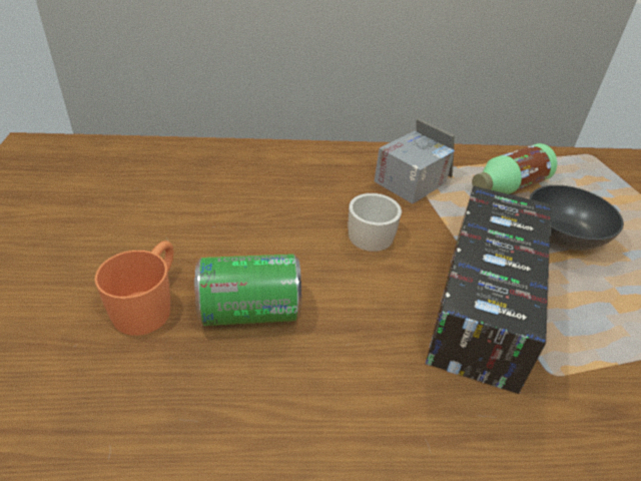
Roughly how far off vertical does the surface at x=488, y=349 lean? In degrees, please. 0
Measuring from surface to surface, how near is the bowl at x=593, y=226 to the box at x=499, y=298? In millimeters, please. 15
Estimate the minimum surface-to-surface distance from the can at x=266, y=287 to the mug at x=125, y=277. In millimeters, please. 31
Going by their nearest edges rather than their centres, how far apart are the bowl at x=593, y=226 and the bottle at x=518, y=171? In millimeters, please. 33
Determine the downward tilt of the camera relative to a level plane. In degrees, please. 40
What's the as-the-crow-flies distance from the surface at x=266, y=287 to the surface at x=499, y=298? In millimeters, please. 235
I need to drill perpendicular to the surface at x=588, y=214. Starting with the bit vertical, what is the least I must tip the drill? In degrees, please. 51
